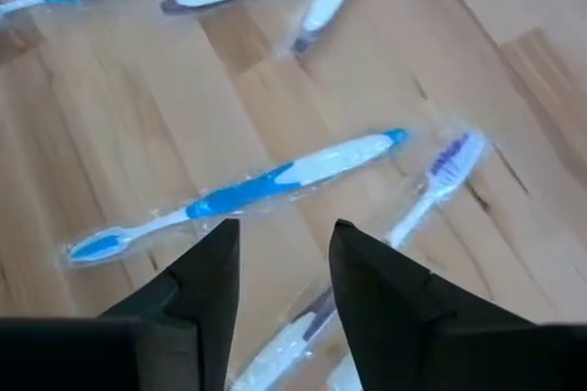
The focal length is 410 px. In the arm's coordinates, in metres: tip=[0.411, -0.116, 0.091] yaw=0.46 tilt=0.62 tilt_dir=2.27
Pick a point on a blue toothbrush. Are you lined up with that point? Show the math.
Blue toothbrush: pixel (317, 167)
Spot straight below the gripper: (301, 249)
Error right in the picture ≈ 0.009 m
Error up in the picture ≈ 0.041 m
Picture right, in the arm's axes = (cos(yaw), sin(yaw)) = (cos(0.46), sin(0.46)) = (0.896, 0.444)
Picture up, in the arm's axes = (-sin(yaw), cos(yaw)) = (-0.444, 0.896)
Move = error right * picture right + error up * picture up = 0.009 * (0.896, 0.444) + 0.041 * (-0.444, 0.896) = (-0.010, 0.041) m
Target = tip + move = (0.411, -0.116) + (-0.010, 0.041) = (0.401, -0.075) m
Distance to move = sqrt((-0.010)^2 + 0.041^2) = 0.042 m
Lined up (within 0.02 m)? 0.042 >= 0.02, so no
